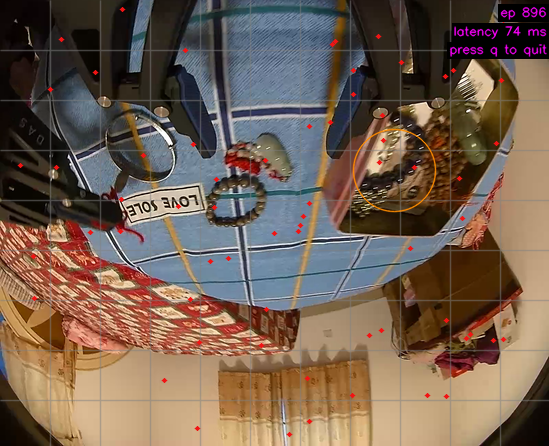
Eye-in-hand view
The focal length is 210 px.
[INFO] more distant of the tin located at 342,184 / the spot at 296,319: the spot at 296,319
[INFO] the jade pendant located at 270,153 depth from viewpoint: 0.160 meters
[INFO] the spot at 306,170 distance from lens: 0.181 meters
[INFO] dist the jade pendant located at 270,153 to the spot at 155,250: 0.183 meters
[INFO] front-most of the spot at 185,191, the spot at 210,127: the spot at 210,127
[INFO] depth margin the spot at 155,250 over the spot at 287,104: 0.091 meters
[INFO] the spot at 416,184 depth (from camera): 0.192 meters
